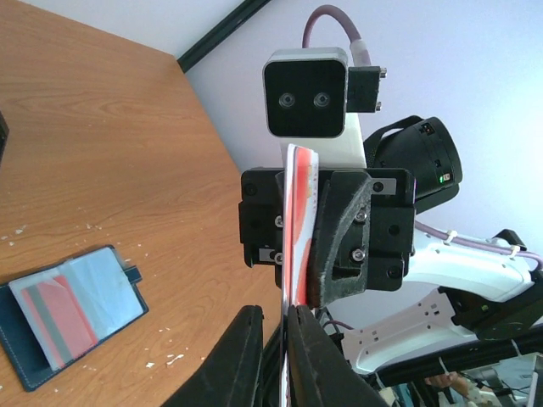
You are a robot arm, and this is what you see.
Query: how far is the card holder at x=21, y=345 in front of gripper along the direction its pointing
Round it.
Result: Still 6 in.
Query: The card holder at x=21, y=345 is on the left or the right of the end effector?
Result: Left.
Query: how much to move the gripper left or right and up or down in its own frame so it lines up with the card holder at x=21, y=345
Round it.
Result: Move the gripper 9 in left and 7 in down.
